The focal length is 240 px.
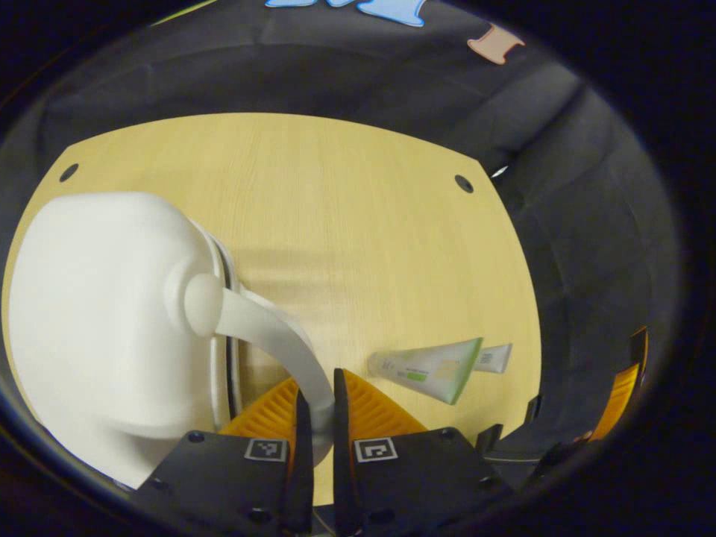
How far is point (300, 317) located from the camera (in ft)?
0.811

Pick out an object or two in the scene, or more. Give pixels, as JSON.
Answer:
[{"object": "white suitcase", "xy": [107, 328]}, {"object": "tube", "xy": [432, 367]}]

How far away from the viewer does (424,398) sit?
0.889 ft

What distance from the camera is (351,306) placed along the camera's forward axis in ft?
0.903

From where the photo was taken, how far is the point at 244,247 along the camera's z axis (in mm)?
247
